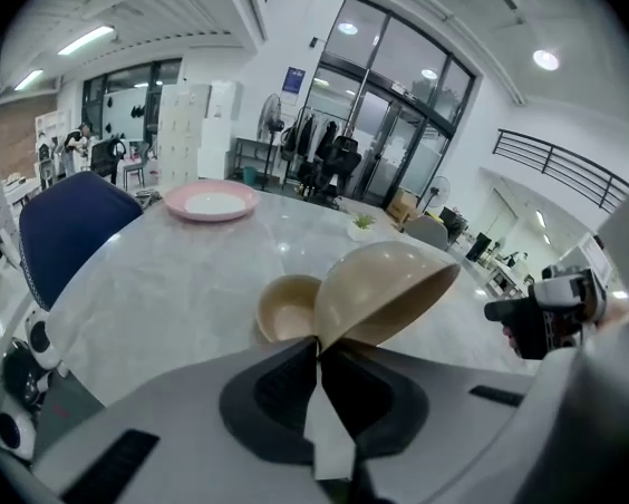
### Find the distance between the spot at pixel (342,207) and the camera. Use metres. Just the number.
3.195

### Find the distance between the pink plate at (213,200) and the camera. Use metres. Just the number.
0.423

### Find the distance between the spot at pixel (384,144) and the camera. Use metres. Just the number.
3.270

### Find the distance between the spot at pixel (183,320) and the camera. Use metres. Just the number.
0.178

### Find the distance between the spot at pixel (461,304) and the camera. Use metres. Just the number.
0.395

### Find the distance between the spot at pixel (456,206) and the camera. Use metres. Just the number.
3.859

